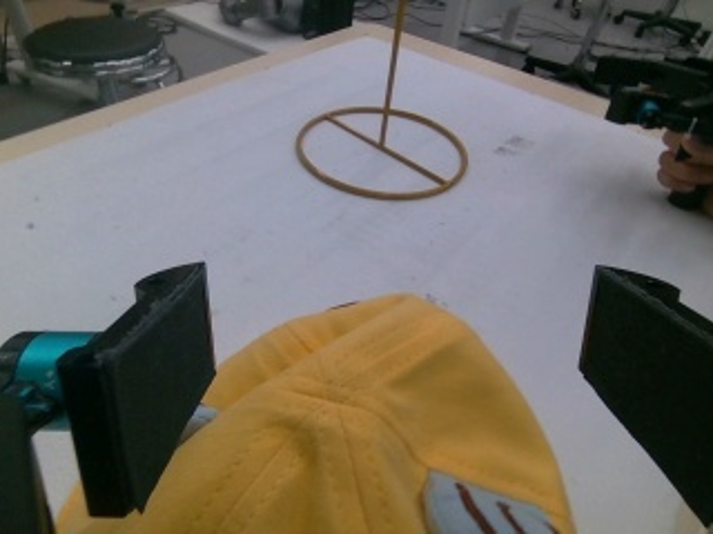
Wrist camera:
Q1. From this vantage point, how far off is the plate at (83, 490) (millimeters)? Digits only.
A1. plate not visible

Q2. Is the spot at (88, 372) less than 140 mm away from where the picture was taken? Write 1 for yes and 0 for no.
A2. 1

